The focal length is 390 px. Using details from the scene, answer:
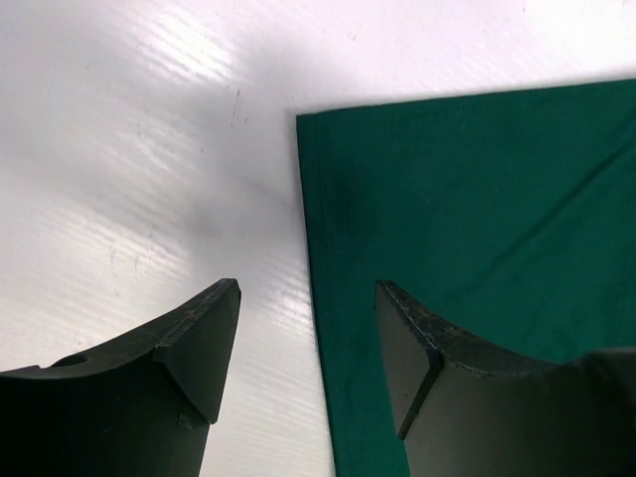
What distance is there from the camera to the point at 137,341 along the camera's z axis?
0.284ft

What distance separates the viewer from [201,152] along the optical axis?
0.161 m

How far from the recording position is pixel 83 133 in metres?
0.151

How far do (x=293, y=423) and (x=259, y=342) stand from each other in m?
0.056

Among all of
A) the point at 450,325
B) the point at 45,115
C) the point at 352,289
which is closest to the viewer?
the point at 450,325

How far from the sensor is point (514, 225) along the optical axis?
0.194 m

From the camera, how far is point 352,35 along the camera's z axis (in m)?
0.156

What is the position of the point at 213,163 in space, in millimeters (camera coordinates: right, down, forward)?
(-45, -34, 163)

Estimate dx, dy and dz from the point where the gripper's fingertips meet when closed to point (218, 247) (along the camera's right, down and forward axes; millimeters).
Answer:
(-40, -14, 25)

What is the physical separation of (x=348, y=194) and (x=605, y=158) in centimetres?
13.1

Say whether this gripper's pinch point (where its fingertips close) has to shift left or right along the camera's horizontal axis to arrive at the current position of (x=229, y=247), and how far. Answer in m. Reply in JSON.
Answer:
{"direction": "left", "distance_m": 0.036}

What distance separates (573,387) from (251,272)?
0.154 metres

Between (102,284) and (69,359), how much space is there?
0.106m

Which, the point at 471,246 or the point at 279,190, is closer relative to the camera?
the point at 279,190

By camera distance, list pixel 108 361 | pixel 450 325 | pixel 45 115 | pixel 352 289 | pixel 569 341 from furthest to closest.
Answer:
1. pixel 569 341
2. pixel 352 289
3. pixel 45 115
4. pixel 450 325
5. pixel 108 361

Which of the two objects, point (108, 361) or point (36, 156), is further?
point (36, 156)

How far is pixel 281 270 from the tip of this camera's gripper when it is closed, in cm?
3.7

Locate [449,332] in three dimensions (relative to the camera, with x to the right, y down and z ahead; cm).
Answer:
(3.0, 2.1, 9.1)

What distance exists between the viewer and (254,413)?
0.207 m

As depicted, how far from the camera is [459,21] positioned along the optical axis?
6.32 inches

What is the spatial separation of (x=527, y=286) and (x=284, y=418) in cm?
14.9

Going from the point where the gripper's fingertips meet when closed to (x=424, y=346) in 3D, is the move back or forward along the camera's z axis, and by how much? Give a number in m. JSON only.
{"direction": "back", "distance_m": 0.067}

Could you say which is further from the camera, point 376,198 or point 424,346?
point 376,198

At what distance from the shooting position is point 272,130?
0.163 m

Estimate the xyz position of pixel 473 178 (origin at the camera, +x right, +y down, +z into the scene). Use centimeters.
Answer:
(7.2, -3.1, 18.3)

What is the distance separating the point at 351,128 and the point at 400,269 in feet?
0.236

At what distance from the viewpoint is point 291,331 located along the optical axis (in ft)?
0.639
